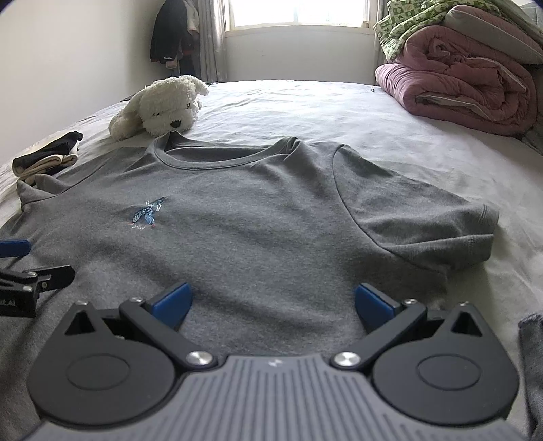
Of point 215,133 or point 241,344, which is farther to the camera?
point 215,133

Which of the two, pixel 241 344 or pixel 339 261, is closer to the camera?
pixel 241 344

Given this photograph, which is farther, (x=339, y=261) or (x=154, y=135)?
(x=154, y=135)

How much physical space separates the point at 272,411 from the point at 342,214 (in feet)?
0.585

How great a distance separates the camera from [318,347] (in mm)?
116

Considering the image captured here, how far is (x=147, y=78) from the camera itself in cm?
193.7

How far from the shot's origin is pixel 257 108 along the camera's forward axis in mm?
585

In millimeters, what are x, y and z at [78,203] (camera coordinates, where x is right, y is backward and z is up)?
(-240, -243, 27)

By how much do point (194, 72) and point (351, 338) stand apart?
2746mm

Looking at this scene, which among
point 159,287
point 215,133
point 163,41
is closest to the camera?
point 159,287

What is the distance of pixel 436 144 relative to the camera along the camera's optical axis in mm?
360

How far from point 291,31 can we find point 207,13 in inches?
33.13

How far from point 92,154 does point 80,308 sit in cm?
49.5

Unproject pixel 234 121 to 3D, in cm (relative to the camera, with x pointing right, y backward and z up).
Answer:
(-7.9, -48.0, 21.1)

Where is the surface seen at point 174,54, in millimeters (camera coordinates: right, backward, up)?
(-932, -1863, 1614)

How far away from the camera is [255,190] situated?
0.797 feet

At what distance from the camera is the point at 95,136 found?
536mm

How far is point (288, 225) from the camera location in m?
0.198

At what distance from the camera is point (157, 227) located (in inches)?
7.94

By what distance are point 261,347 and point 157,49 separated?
265.2 centimetres

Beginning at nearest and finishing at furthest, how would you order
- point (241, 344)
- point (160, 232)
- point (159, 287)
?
1. point (241, 344)
2. point (159, 287)
3. point (160, 232)

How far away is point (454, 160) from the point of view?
30.2 centimetres

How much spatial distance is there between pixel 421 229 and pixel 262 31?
8.218 feet
